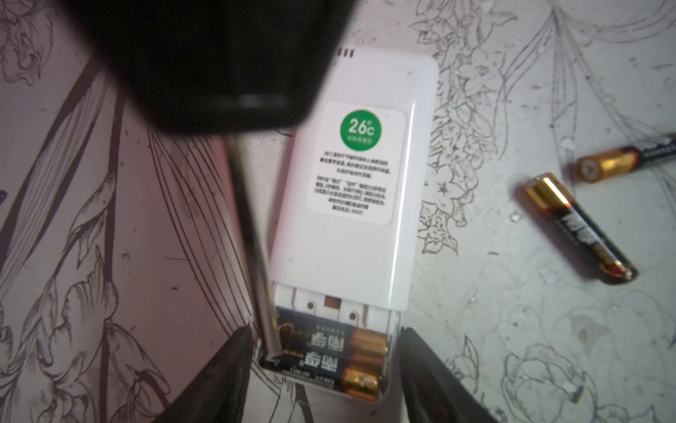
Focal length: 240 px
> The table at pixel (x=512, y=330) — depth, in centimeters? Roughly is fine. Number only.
9
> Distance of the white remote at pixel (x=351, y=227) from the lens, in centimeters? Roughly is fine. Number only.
9
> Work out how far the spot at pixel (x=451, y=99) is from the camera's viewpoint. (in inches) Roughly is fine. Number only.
4
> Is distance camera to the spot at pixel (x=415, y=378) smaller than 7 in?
yes
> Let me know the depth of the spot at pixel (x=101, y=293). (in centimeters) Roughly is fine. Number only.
12
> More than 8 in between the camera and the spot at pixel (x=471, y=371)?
no
